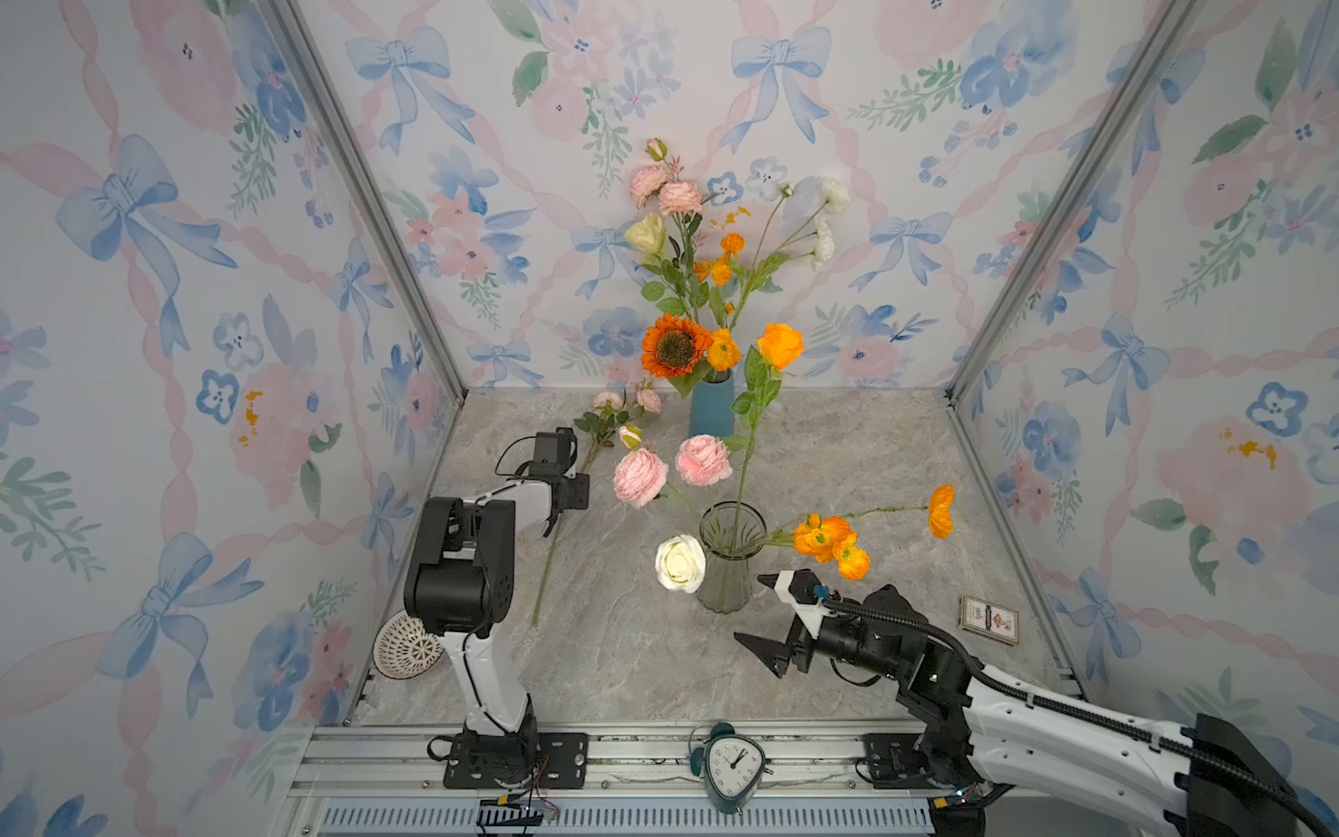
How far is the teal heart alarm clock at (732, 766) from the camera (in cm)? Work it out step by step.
Actual size ≈ 9.2 cm
Edge pixels: (707, 791), (756, 742)
Size in pixels = √((756 − 707)² + (791 − 742)²) = 69 px
Focal length ≈ 520 px
Depth = focal length × actual size / size in pixels = 520 × 9.2 / 69 = 69.3 cm
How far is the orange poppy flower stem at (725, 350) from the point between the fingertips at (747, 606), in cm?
36.4
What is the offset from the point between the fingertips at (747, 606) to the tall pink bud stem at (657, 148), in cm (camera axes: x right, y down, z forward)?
-13.2, -69.5, 7.8
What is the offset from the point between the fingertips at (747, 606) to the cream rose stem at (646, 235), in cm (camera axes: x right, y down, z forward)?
-15.1, -56.9, 10.5
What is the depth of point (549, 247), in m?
0.987
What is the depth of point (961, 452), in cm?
114.3
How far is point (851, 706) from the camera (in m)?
0.810
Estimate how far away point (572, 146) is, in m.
0.860
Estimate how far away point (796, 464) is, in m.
1.109
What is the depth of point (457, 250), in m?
0.988
